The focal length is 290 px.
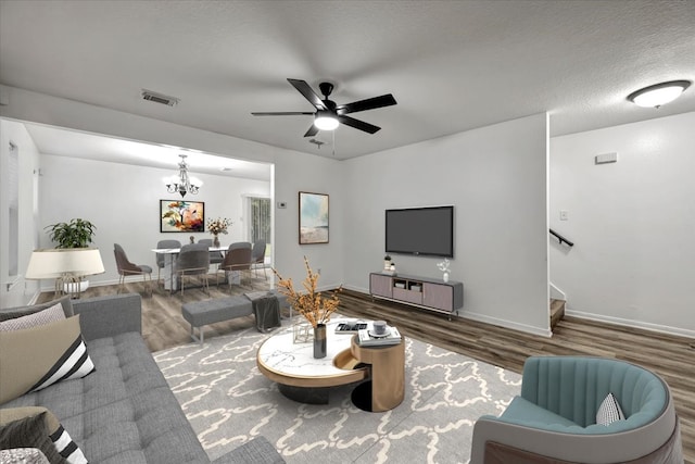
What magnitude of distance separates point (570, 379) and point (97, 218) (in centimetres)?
802

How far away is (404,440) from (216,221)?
24.1 ft

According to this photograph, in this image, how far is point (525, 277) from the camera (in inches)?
142

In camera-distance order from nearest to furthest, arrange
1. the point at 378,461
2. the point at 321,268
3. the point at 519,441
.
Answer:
the point at 519,441 < the point at 378,461 < the point at 321,268

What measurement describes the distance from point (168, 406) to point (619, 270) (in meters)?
5.00

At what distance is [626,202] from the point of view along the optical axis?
3727 millimetres

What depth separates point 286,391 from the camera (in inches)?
88.5

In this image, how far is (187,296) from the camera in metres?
5.30

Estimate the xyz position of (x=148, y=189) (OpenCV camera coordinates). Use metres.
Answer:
(-4.63, -0.98, 6.79)

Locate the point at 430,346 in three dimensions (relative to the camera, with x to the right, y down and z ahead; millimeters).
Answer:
(900, 1235, 3164)

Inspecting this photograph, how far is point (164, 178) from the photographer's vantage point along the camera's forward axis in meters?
6.39

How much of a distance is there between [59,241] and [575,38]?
26.3 ft

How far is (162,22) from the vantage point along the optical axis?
6.33ft

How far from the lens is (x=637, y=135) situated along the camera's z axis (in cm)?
364

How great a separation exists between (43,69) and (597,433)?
4.25 meters

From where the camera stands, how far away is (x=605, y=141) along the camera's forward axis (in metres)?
3.87

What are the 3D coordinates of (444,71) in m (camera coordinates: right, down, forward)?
(0.84, -1.39, 2.53)

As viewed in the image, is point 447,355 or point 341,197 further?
point 341,197

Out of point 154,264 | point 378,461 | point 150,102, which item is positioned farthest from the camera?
point 154,264

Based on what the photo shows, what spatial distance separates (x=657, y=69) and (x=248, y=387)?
4304 millimetres

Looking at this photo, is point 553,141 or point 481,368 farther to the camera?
point 553,141

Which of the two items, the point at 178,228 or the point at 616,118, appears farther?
the point at 178,228

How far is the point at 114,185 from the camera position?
20.9ft
